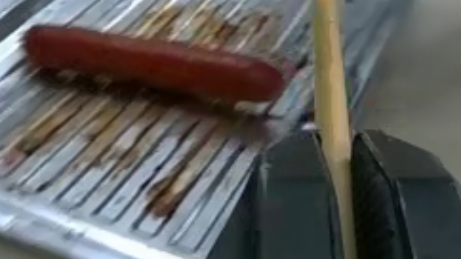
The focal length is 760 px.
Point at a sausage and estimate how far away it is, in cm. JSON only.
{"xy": [151, 61], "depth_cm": 26.3}
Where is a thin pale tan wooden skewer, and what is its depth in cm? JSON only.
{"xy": [332, 99], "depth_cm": 11.0}
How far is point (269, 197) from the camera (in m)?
0.076
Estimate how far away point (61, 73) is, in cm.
26.8
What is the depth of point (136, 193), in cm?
22.4
